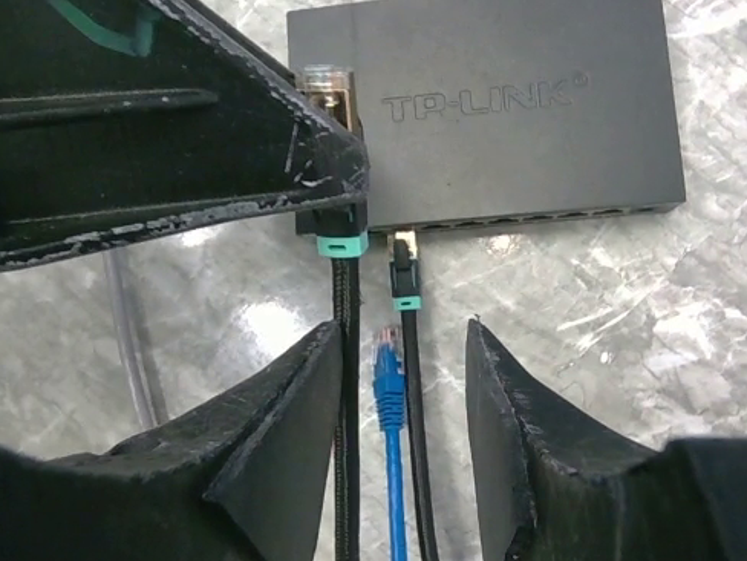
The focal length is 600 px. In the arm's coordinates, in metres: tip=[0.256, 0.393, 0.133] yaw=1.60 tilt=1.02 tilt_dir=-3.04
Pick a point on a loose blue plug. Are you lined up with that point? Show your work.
Loose blue plug: pixel (391, 360)
Spot straight below the gripper: (444, 342)
Gap right in the image ≈ -0.020 m
Gap up in the image ≈ -0.008 m
Image right, in the arm's axes = (cos(yaw), sin(yaw)) = (cos(1.60), sin(1.60)) = (-0.029, 1.000)
Image up, in the arm's axes = (-sin(yaw), cos(yaw)) = (-1.000, -0.029)
Move = gap right × image right + gap up × image up = -0.020 × (-0.029, 1.000) + (-0.008) × (-1.000, -0.029) = (0.009, -0.020) m
Goal = tip + move = (0.256, 0.393) + (0.009, -0.020) = (0.265, 0.373) m
Distance to move = √(0.009² + (-0.020)²) = 0.022 m
Lined up (within 0.02 m)? 0.022 ≥ 0.02, so no
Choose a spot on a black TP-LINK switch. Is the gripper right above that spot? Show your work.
Black TP-LINK switch: pixel (518, 100)
Spot straight below the gripper: (444, 342)
Gap right in the image ≈ 0.034 m
Gap up in the image ≈ 0.097 m
Image right, in the arm's axes = (cos(yaw), sin(yaw)) = (cos(1.60), sin(1.60)) = (-0.029, 1.000)
Image up, in the arm's axes = (-sin(yaw), cos(yaw)) = (-1.000, -0.029)
Move = gap right × image right + gap up × image up = 0.034 × (-0.029, 1.000) + 0.097 × (-1.000, -0.029) = (-0.098, 0.031) m
Goal = tip + move = (0.256, 0.393) + (-0.098, 0.031) = (0.158, 0.424) m
Distance to move = √((-0.098)² + 0.031²) = 0.103 m
Lined up (within 0.02 m)? 0.103 ≥ 0.02, so no
